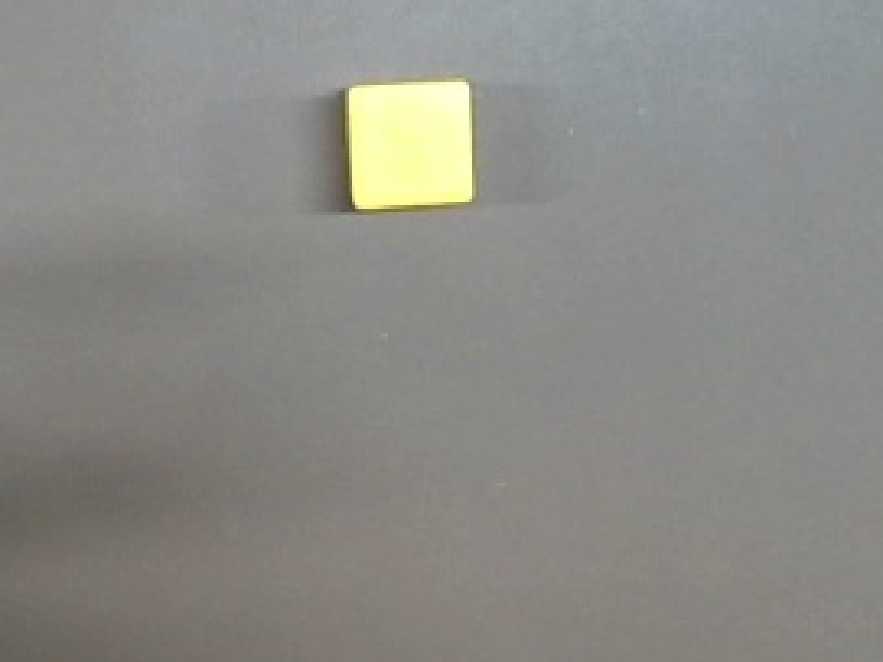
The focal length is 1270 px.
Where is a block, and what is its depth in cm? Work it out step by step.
Position in the image: (405, 128)
Edges: (407, 81), (414, 208)
Span in the image = sqrt((414 - 407)^2 + (208 - 81)^2) = 127 px
Real span ≈ 5.2 cm
Distance = focal length * real span / span in the image = 1270 * 5.2 / 127 = 52.0 cm
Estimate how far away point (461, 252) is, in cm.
57.2
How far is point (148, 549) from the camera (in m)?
0.606
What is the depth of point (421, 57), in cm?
55.3
